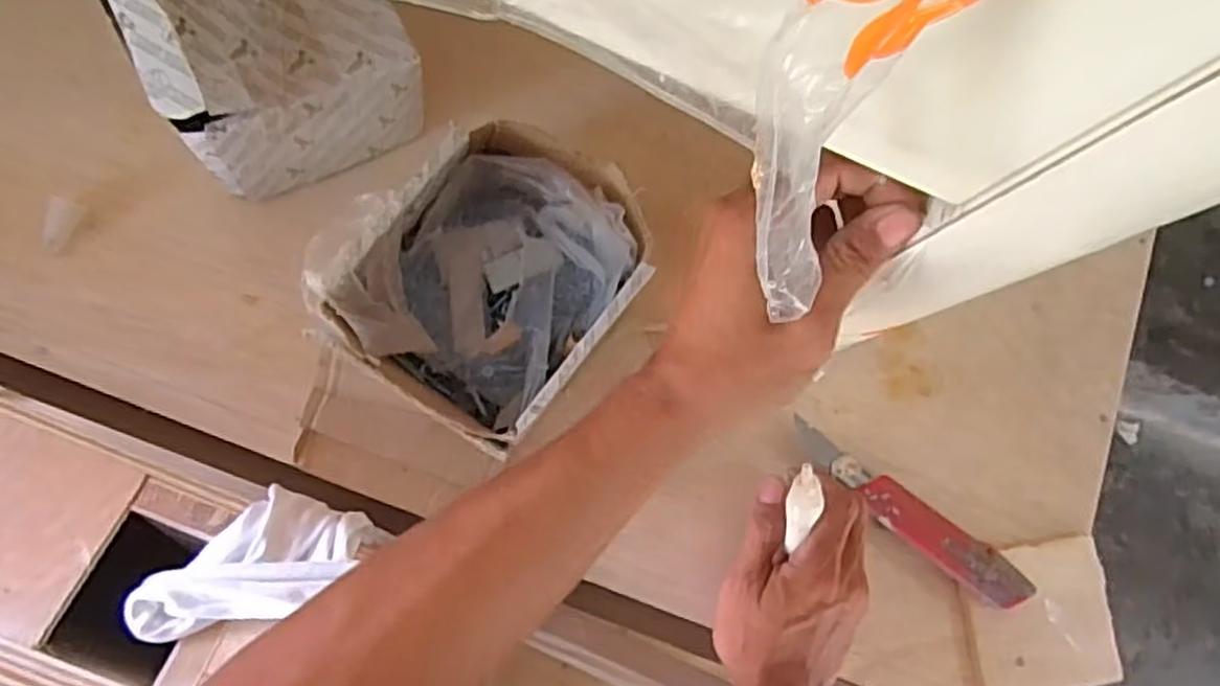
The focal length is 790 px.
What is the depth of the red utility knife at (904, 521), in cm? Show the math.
Edges: (794, 422), (1029, 599)
Physical span parallel to the image plane ≈ 18.7 cm
Apparent span = √((1029 − 794)² + (599 − 422)²) = 294 px
Depth = focal length × physical span / apparent span = 790 × 18.7 / 294 = 50.2 cm
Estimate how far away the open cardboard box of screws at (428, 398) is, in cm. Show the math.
Edges: (613, 162), (412, 403)
Physical span parallel to the image plane ≈ 17.4 cm
Apparent span = √((613 − 412)² + (403 − 162)²) = 314 px
Depth = focal length × physical span / apparent span = 790 × 17.4 / 314 = 43.8 cm
